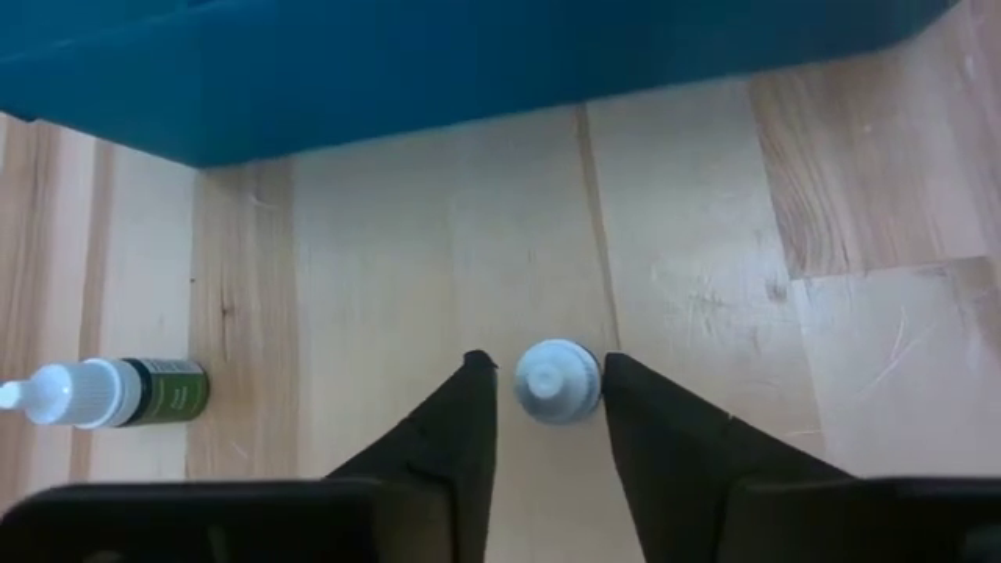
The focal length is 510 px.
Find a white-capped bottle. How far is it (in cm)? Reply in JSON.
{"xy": [96, 393], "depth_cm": 12.4}
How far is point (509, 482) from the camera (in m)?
0.132
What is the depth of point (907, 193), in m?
0.124
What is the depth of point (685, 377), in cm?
12.8
